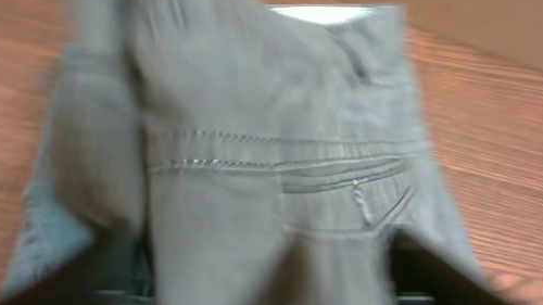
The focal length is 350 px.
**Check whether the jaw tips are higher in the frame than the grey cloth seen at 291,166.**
No

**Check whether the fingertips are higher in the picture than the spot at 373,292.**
Yes

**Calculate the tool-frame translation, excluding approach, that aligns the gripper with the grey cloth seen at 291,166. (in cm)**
Right: 2.3 centimetres / down: 10.6 centimetres

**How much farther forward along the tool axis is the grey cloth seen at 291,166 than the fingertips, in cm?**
Approximately 18.5 centimetres

